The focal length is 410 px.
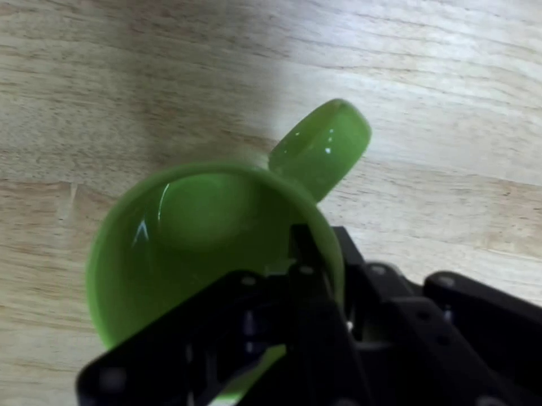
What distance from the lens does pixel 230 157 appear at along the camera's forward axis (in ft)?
0.913

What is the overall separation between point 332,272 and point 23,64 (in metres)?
0.231

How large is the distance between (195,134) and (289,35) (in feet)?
0.287

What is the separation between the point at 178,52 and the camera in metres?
0.258

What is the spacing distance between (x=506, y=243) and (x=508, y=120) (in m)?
0.091

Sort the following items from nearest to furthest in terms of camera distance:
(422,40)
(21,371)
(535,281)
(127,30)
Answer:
(127,30)
(422,40)
(21,371)
(535,281)

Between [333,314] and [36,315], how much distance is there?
0.886ft

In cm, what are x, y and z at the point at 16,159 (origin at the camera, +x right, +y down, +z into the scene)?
(-16.7, -2.8, 26.2)

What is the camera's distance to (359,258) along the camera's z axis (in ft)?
0.462

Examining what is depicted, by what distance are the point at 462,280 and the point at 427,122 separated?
0.624ft

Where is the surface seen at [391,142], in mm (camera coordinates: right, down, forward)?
(82, -41, 289)

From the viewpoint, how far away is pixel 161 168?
27.5cm

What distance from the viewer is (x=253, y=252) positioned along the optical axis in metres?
0.210

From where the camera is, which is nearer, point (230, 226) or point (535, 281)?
point (230, 226)

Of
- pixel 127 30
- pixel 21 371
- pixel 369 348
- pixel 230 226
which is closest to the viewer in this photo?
pixel 369 348

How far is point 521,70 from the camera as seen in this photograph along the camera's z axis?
0.287 meters

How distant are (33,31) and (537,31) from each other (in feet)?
1.052

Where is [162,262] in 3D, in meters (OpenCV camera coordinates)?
(-0.052, 0.029, 0.195)

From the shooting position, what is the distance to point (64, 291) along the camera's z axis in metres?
0.288

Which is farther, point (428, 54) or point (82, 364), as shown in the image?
point (82, 364)

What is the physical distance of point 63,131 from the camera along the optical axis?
0.857 ft

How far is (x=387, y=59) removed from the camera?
27.5cm

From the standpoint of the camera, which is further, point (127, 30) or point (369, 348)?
point (127, 30)
